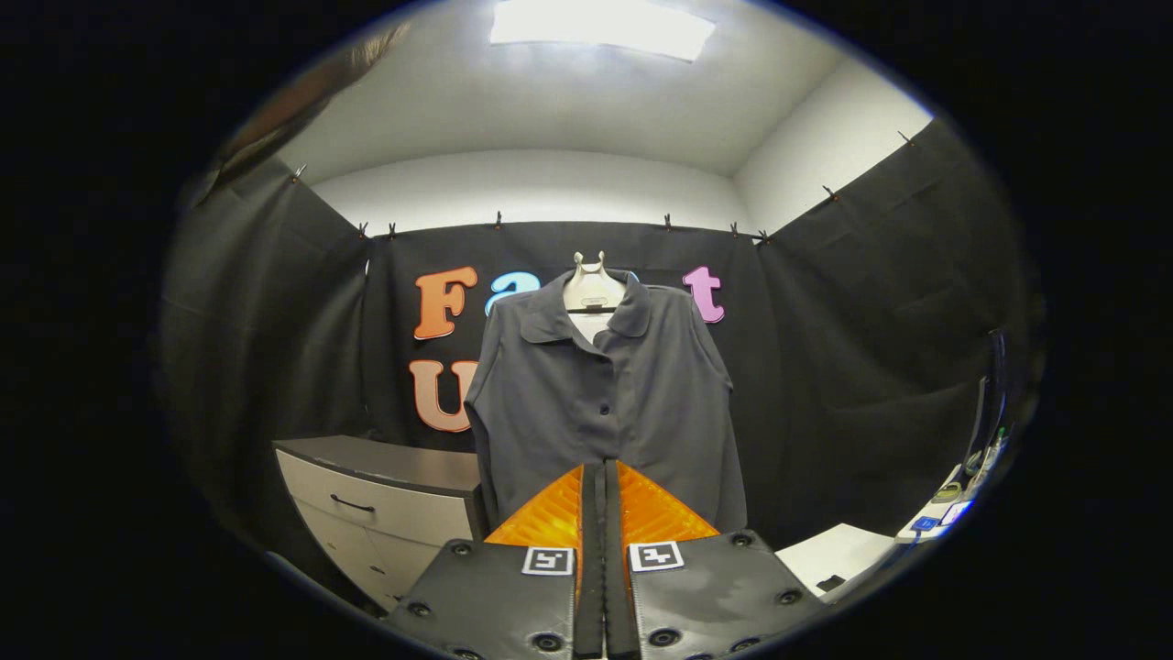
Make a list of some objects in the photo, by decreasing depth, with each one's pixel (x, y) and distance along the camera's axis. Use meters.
pink letter: [700, 281], 1.285 m
black curtain: [746, 340], 1.268 m
blue letter: [509, 283], 1.242 m
orange letter: [440, 291], 1.197 m
orange letter: [425, 373], 1.136 m
white clothes hanger: [590, 290], 0.599 m
dark gray shirt: [652, 390], 0.525 m

